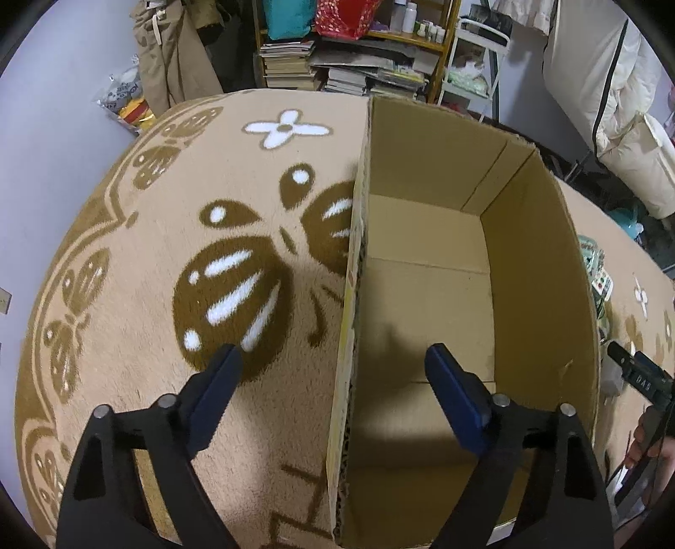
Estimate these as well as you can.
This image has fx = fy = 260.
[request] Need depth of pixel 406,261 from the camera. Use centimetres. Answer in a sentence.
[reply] The depth is 21.8 centimeters.
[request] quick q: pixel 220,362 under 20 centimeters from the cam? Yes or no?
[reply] yes
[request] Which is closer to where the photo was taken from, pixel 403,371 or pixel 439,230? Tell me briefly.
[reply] Should be pixel 403,371.
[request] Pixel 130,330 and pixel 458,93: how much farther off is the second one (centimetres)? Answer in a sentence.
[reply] Pixel 458,93 is farther by 50.1 centimeters.
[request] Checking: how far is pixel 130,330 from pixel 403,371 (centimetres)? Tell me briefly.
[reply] About 24.0 centimeters.
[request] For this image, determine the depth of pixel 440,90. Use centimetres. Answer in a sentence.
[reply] It's about 71.3 centimeters away.
